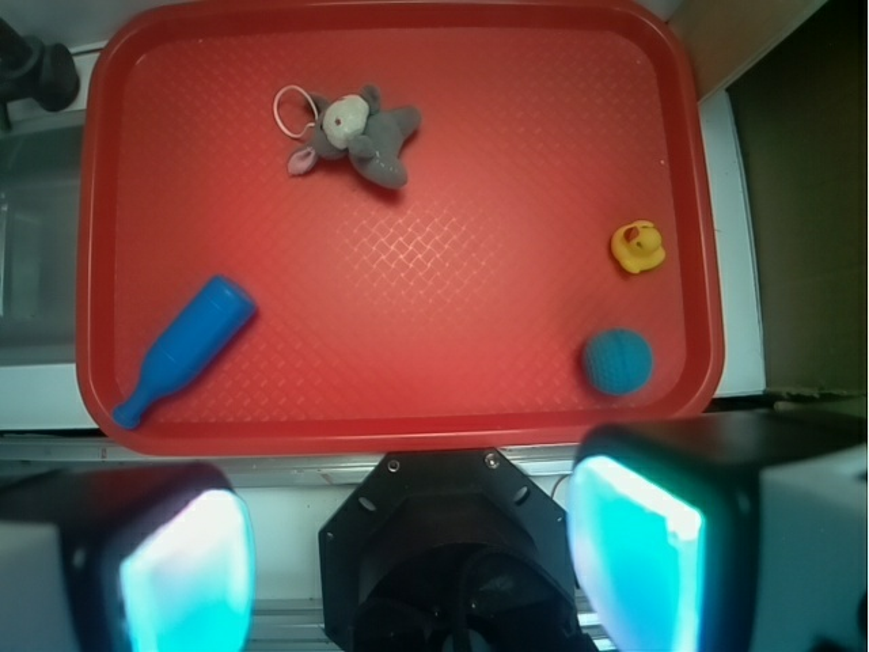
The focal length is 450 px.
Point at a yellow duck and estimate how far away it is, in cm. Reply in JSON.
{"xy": [637, 245], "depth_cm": 27.7}
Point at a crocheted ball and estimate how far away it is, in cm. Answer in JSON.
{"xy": [618, 361], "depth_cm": 25.7}
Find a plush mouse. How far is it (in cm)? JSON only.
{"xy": [353, 133], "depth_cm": 24.9}
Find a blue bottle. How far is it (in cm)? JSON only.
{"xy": [183, 351], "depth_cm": 25.4}
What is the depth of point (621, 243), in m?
0.280
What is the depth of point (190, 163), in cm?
28.5
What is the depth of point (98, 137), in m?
0.271
